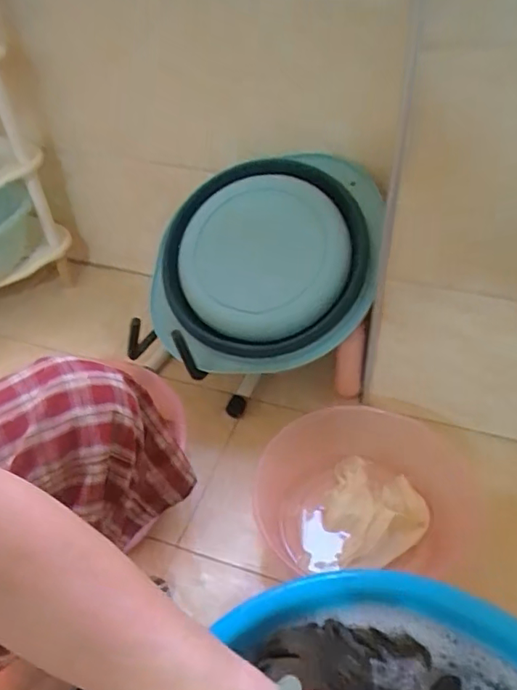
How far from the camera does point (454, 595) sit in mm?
569

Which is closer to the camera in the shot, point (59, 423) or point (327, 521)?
point (59, 423)

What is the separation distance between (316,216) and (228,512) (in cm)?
48.3

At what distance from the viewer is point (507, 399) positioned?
2.820 ft

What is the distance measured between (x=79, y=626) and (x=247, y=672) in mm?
103

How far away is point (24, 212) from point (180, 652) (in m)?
1.019

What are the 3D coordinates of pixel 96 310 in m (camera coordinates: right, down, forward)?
(-0.361, -0.077, 1.202)

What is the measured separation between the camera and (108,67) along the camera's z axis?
0.895 metres

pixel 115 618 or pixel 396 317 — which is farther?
pixel 396 317

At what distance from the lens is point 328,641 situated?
56.9 cm

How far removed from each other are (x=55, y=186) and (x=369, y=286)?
713 millimetres

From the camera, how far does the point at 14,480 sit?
0.319 metres

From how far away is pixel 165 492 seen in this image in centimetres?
58.3

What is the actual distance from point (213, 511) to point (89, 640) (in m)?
0.555

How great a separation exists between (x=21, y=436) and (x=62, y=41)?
32.76 inches

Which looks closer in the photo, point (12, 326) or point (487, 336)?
point (487, 336)

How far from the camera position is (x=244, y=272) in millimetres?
976

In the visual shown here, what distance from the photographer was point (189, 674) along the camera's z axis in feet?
0.994

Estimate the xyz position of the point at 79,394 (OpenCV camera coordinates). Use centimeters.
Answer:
(-14.4, 3.9, 43.4)

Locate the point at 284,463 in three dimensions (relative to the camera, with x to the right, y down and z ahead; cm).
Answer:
(4.3, 19.6, 89.4)

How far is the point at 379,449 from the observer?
0.843 metres

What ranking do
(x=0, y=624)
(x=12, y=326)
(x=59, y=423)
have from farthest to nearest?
(x=12, y=326), (x=59, y=423), (x=0, y=624)

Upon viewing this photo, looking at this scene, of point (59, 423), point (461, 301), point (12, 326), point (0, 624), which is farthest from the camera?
point (12, 326)
